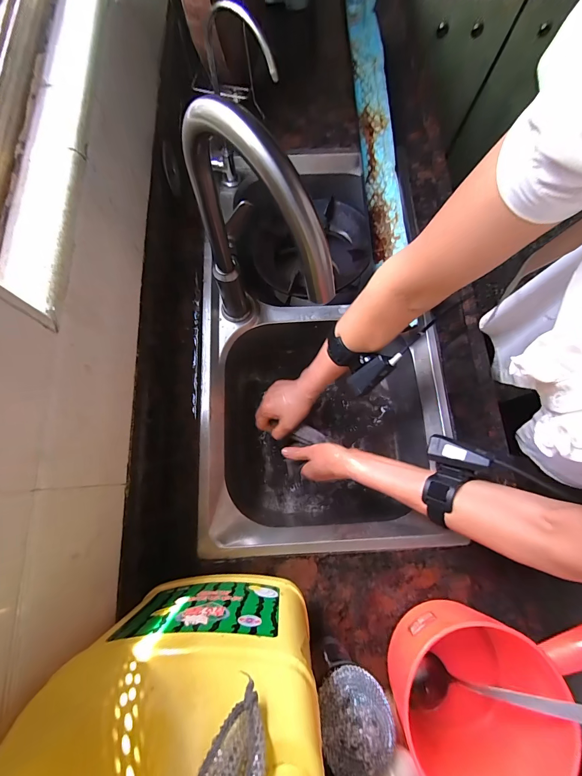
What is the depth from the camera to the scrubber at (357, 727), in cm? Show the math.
Edge pixels: (352, 664), (361, 775)
Real size across the view ≈ 11.3 cm
Size in pixels = sqrt((361 - 352)^2 + (775 - 664)^2) = 111 px
Focal length ≈ 320 px
Distance from the camera = focal length * real size / size in pixels = 320 * 11.3 / 111 = 32.6 cm
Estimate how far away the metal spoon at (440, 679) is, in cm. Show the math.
Edge pixels: (411, 688), (581, 704)
Real size across the view ≈ 18.7 cm
Size in pixels = sqrt((581 - 411)^2 + (704 - 688)^2) = 171 px
Distance from the camera = focal length * real size / size in pixels = 320 * 18.7 / 171 = 35.0 cm
